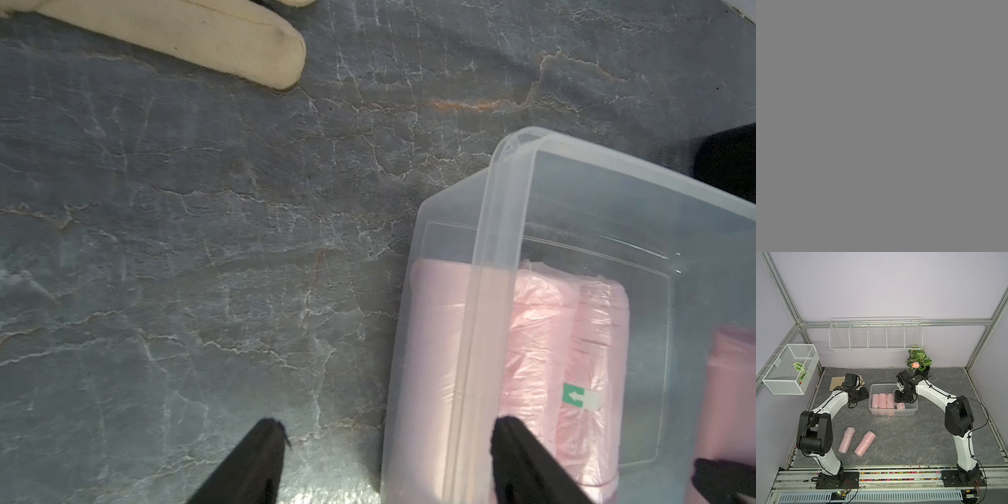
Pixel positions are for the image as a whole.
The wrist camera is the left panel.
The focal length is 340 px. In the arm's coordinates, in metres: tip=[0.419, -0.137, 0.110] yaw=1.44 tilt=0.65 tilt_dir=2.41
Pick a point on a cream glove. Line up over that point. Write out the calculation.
Cream glove: at (187, 2)
Where the gripper would land: (311, 354)
Error right in the image ≈ -0.061 m
Error up in the image ≈ 0.156 m
Image right, in the arm's axes = (cos(yaw), sin(yaw)) = (cos(1.44), sin(1.44)) = (0.130, 0.991)
Image up, in the arm's axes = (-sin(yaw), cos(yaw)) = (-0.991, 0.130)
Move = error right × image right + error up × image up = -0.061 × (0.130, 0.991) + 0.156 × (-0.991, 0.130) = (-0.163, -0.040) m
Goal = tip + move = (0.419, -0.137) + (-0.163, -0.040) = (0.256, -0.177) m
Distance to move = √((-0.163)² + (-0.040)²) = 0.168 m
Lined up to begin with (within 0.02 m)? 0.168 ≥ 0.02, so no
